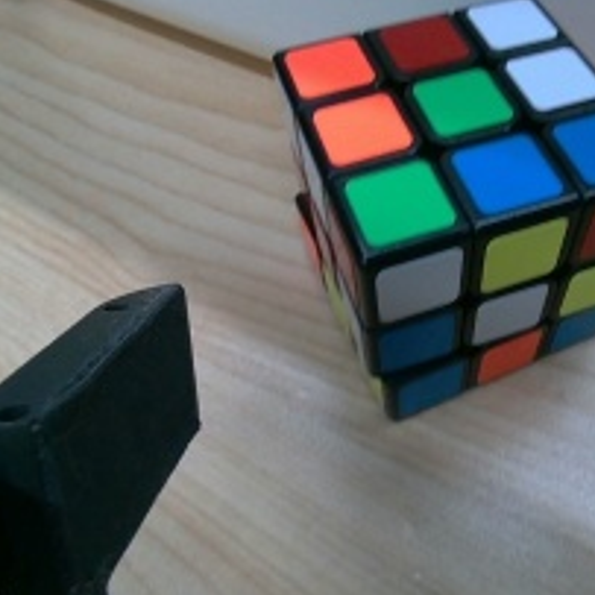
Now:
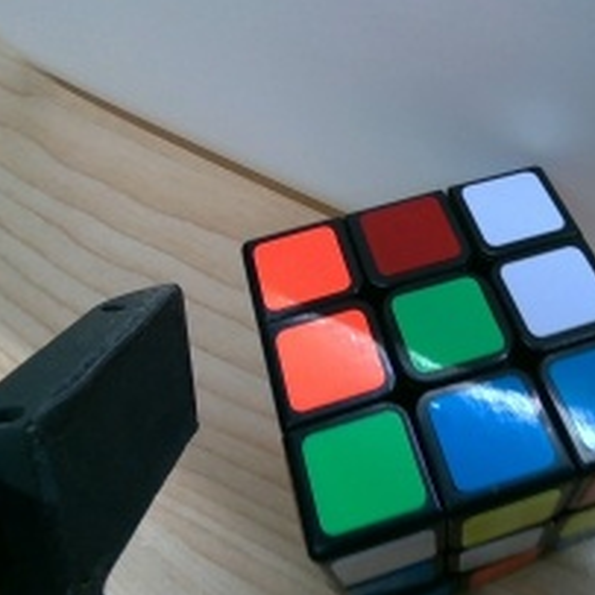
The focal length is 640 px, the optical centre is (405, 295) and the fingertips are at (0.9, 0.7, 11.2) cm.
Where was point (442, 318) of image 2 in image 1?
[458, 99]
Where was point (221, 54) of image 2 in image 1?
out of view
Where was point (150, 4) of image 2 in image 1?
out of view
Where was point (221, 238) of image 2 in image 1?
[226, 119]
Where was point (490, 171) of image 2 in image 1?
out of view
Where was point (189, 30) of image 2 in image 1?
out of view
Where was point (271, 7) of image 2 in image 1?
out of view
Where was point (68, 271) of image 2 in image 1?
[79, 148]
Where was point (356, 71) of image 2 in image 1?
out of view
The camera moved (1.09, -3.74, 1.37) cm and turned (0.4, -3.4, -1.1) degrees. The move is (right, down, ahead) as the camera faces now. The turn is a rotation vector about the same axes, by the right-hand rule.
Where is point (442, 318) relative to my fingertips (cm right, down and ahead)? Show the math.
Same point in image 1: (458, 99)
Lens distortion: small
With the camera's turn undone = (458, 99) rotated by (-0.4, 3.4, 1.1) degrees = (500, 104)
Disparity in y = 104 - 318 = -214 px
Pixels from centre = 104 - 295 = -191 px
Depth = (focal length * move down - pixels from centre * move ahead) / disparity = (640 * (-3.74) - (-191) * 1.37) / (-214) = (-2393.6 - (-261.67)) / (-214) = -2131.93 / (-214) = 10.0 cm
Right of the camera = (x - centre x) * depth / focal length = (442 - 405) * 10.0 / 640 = 0.6 cm
Down from the camera = (y - centre y) * depth / focal length = (318 - 295) * 10.0 / 640 = 0.4 cm
From the fingertips = (right, down, depth) - fingertips = (0.6, 0.4, 10.0) - (0.9, 0.7, 11.2) = (-0.3, -0.3, -1.2) cm
Between the fingers? yes
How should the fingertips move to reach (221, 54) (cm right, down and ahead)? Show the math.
Same point in image 1: out of view, so can't triangulate
Depth: about 14.6 cm
Right of the camera = (x - centre x) * depth / focal length = (221 - 405) * 14.6 / 640 = -4.2 cm
Down from the camera = (y - centre y) * depth / focal length = (54 - 295) * 14.6 / 640 = -5.5 cm
From the fingertips = (right, down, depth) - fingertips = (-4.2, -5.5, 14.6) - (0.9, 0.7, 11.2) = (-5.1, -6.2, 3.4) cm
Between the fingers? no
